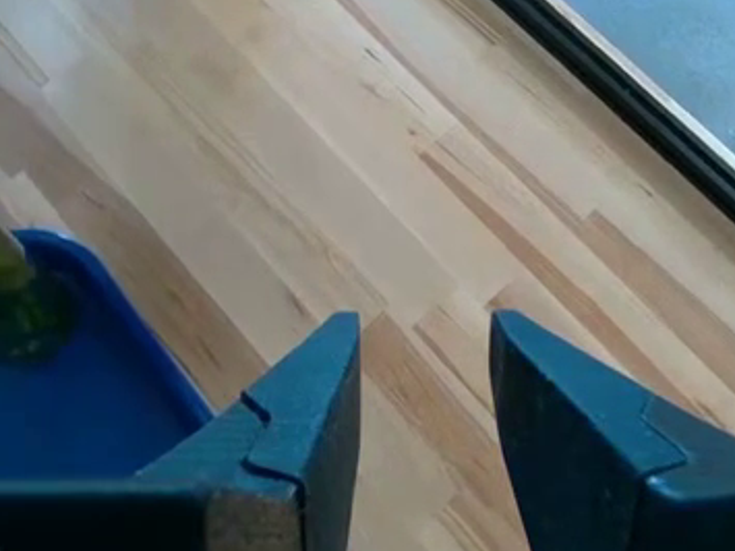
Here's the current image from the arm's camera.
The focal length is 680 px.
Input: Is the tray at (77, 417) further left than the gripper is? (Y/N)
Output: Y.
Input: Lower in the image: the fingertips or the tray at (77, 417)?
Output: The tray at (77, 417).
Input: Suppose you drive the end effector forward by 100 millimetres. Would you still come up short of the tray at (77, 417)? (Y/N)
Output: Y.
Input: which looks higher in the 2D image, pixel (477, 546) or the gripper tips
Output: The gripper tips.
